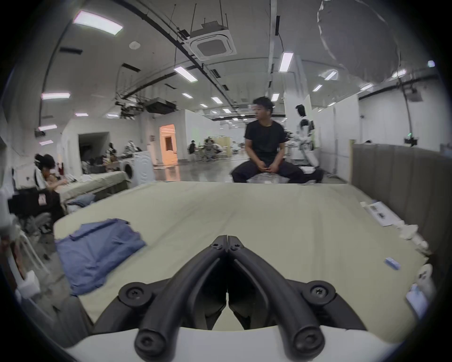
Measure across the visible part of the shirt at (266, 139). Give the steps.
Physical size ≈ 42.7 cm
Edge pixels: (246, 127), (278, 147)
Apparent size = sqrt((278 - 246)^2 + (147 - 127)^2) = 38 px
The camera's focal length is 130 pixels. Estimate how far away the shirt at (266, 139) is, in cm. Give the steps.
Distance from the camera = focal length * physical size / apparent size = 130 * 42.7 / 38 = 146.1 cm
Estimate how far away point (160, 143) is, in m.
6.879
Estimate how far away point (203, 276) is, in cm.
6.1
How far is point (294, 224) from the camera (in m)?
0.454
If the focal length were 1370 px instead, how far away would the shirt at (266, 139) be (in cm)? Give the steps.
Distance from the camera = focal length * physical size / apparent size = 1370 * 42.7 / 38 = 1539.4 cm
